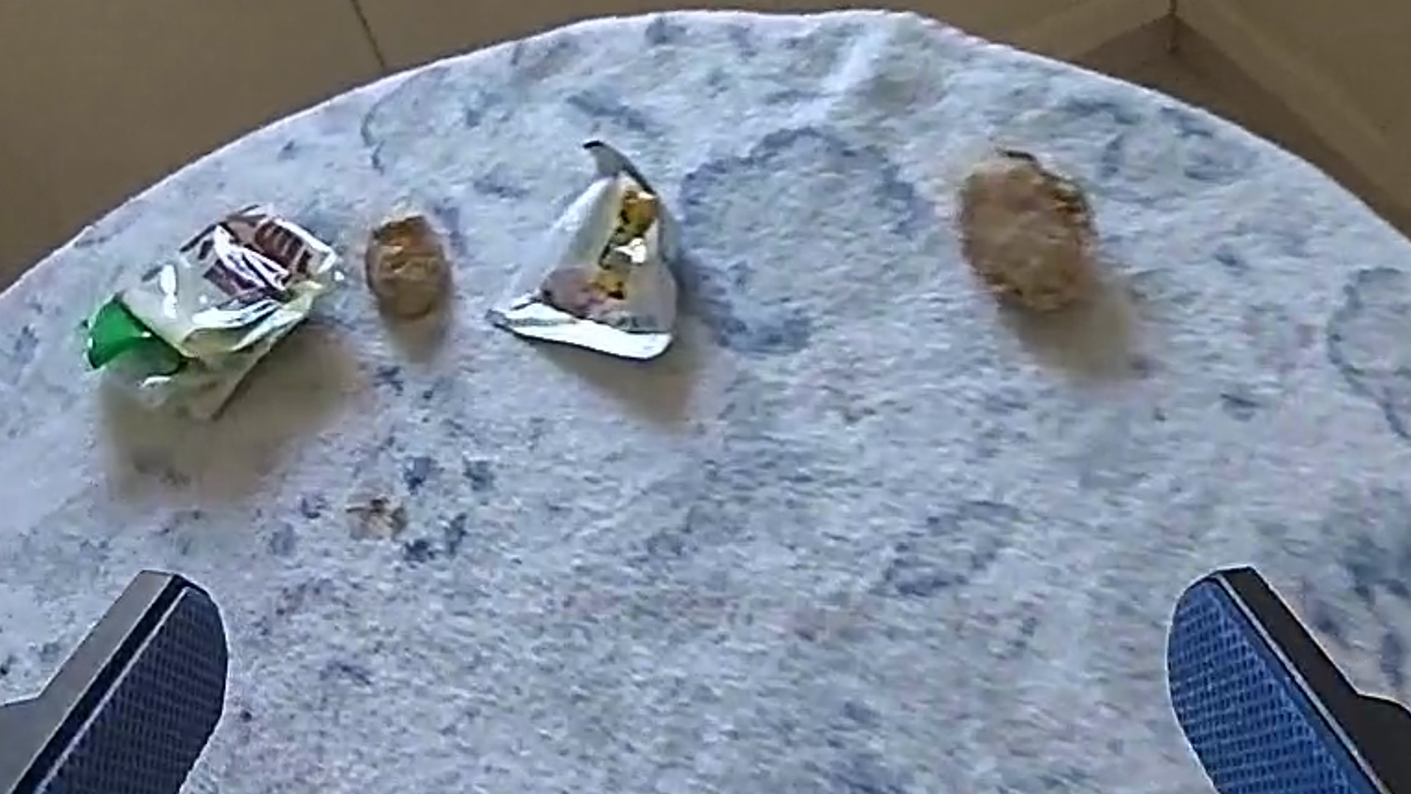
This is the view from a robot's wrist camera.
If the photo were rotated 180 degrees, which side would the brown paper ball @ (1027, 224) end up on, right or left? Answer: left
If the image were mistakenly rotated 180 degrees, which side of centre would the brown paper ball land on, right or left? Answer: left
